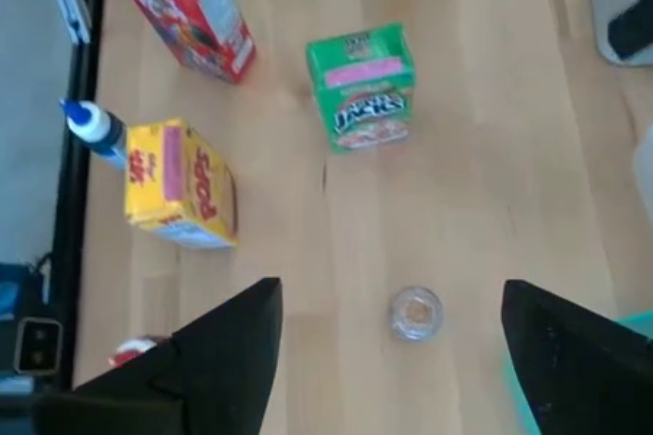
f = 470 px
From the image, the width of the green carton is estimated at 7.4 centimeters.
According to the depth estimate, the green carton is 32.9 centimeters from the camera.
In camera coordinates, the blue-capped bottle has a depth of 36.9 centimeters.
